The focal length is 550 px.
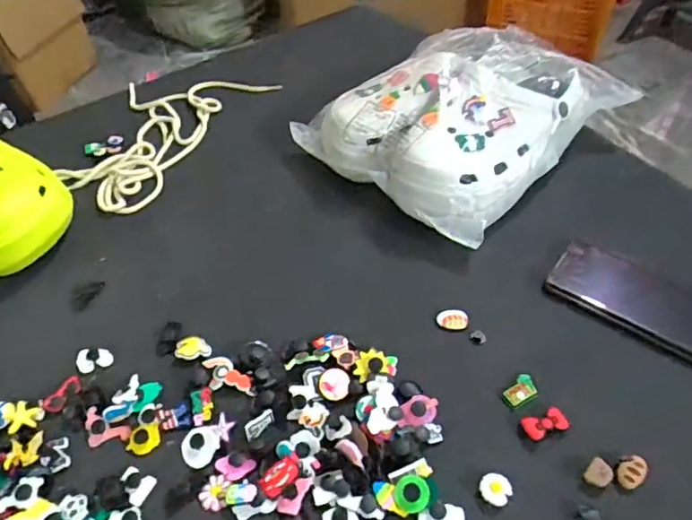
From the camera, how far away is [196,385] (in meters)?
0.442

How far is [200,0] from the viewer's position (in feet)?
7.350

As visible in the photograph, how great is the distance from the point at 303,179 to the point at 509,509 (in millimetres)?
386

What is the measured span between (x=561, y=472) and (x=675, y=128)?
2.559 meters

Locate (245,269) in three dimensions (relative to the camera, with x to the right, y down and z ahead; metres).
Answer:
(-0.098, 0.009, 0.534)

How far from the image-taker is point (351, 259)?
53.0 cm

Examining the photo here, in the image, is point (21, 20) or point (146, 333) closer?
point (146, 333)

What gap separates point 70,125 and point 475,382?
24.38 inches

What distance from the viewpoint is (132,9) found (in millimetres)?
2290

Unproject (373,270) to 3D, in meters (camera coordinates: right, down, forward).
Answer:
(0.026, 0.010, 0.516)

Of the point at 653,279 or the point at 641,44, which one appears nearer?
the point at 653,279

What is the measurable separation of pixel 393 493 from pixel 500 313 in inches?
7.30

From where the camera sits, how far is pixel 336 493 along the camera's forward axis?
388 millimetres

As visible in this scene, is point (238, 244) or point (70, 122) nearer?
point (238, 244)

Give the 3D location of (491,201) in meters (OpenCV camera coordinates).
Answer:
(0.140, -0.056, 0.526)

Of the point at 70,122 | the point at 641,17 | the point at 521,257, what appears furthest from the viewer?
the point at 641,17

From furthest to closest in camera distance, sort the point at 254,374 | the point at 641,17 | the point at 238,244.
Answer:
1. the point at 641,17
2. the point at 238,244
3. the point at 254,374

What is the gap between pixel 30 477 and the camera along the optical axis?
0.397 m

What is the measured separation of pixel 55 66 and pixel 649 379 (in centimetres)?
229.0

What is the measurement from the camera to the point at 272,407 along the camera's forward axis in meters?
0.431

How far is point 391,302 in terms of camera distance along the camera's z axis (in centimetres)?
48.7

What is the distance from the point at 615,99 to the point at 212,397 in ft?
1.685

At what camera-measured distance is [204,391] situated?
0.439m
